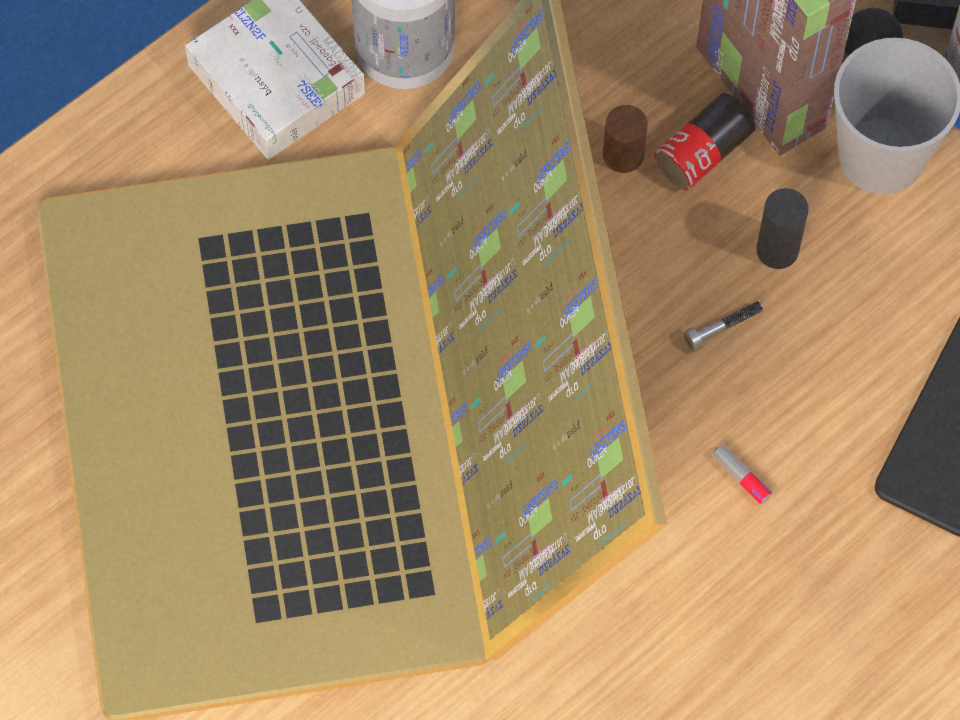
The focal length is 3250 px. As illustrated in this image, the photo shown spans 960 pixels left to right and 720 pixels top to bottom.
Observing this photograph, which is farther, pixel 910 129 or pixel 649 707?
pixel 910 129

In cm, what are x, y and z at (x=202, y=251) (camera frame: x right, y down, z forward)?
(-17.8, -6.9, 208.3)

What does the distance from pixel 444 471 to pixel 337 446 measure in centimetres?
6.9

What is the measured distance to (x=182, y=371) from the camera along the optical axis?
205.1 cm

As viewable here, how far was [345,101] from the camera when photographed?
6.992 ft

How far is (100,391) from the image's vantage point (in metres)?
2.04

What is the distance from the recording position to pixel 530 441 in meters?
1.94

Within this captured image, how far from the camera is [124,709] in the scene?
77.32 inches

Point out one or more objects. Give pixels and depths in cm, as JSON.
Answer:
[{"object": "battery", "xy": [704, 141], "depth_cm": 209.5}, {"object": "cylinder", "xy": [625, 138], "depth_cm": 208.2}]

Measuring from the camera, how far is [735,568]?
79.31 inches

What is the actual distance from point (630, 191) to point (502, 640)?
1.083 ft

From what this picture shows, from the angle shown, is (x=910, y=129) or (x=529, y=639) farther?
(x=910, y=129)

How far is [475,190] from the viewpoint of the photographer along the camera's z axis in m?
2.01

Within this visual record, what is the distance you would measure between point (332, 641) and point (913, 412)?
0.39 meters

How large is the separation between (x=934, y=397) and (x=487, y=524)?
301 mm

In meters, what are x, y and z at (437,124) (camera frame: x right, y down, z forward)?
(-0.027, -0.149, 2.060)

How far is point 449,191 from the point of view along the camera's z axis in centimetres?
204.2
